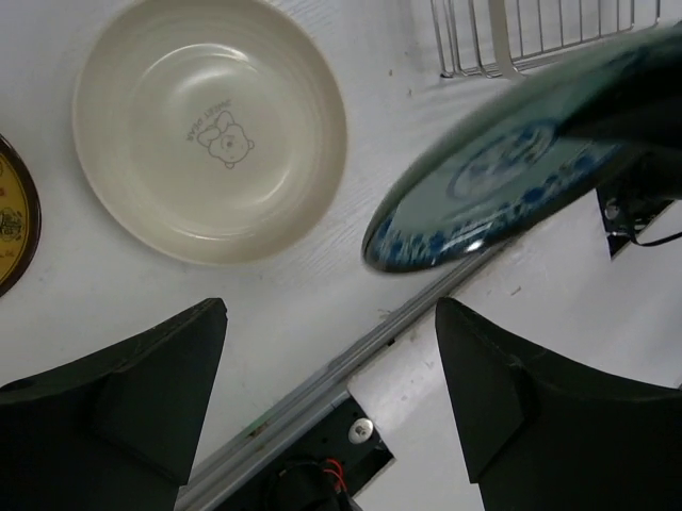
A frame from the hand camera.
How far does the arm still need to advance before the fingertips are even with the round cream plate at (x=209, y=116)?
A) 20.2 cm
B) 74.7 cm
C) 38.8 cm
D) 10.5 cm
A

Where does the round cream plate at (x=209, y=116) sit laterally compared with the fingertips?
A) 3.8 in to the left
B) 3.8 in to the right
A

